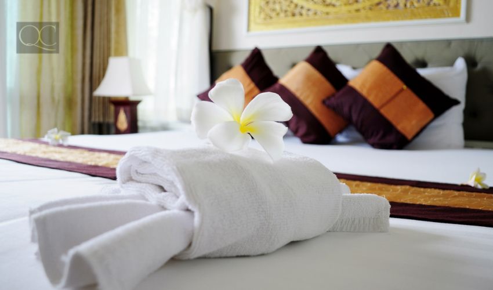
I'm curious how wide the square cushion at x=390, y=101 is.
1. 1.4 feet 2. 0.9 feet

1

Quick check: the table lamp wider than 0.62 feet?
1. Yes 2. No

1

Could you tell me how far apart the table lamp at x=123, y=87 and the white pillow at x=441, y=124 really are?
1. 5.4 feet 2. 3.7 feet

1

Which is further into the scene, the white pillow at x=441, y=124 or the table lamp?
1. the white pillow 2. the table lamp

2

